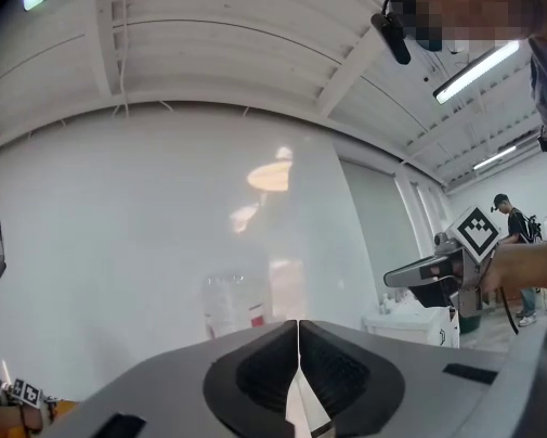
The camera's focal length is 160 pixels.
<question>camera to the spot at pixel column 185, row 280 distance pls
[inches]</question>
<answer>32.1</answer>
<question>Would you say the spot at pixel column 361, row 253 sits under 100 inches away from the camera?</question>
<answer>yes</answer>
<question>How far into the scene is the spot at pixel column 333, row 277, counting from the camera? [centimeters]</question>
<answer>106.9</answer>
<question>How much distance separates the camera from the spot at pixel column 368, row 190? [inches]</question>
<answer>75.6</answer>
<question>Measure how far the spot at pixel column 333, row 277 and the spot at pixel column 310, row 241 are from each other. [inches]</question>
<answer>12.3</answer>
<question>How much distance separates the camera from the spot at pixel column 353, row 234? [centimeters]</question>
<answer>129.6</answer>
